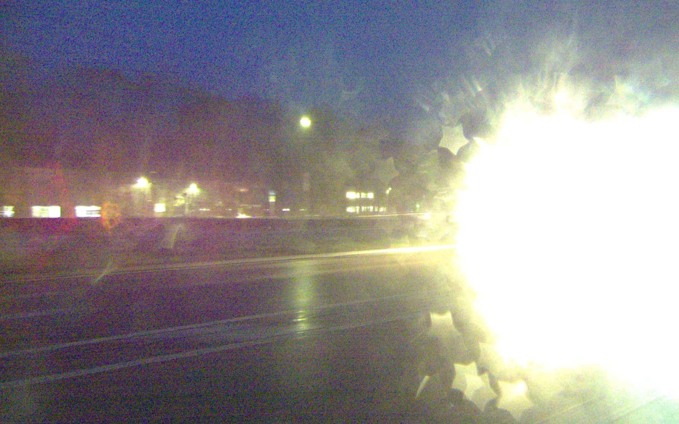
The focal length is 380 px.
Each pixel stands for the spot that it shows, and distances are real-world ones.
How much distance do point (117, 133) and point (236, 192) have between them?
12761 millimetres

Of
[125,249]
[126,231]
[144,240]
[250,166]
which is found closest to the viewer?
[125,249]

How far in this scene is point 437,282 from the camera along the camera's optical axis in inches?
301

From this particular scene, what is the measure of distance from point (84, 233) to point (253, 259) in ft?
17.4

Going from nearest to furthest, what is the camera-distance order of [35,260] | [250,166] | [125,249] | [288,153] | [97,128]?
1. [35,260]
2. [125,249]
3. [97,128]
4. [250,166]
5. [288,153]

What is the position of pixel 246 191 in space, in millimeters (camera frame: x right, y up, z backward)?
(-10775, 2285, -44460)

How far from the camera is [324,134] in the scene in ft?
185

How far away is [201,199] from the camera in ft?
137

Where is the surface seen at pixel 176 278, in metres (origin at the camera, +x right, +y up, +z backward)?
(-4.35, -1.71, -10.28)

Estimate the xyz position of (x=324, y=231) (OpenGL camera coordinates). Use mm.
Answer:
(-570, -745, -14985)

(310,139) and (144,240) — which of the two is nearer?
(144,240)

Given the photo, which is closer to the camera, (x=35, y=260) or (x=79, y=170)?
(x=35, y=260)

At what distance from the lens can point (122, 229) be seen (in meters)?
12.4

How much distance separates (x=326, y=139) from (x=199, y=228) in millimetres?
42970

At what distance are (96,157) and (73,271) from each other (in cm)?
3511

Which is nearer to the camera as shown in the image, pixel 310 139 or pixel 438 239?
pixel 438 239

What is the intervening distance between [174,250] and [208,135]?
34874 millimetres

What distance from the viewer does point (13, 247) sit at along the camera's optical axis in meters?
9.37

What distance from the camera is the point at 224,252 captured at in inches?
421

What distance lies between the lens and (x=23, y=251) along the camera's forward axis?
908 cm

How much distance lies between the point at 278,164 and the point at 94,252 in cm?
4947

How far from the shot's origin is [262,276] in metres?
8.29

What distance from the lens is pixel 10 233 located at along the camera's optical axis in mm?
11673
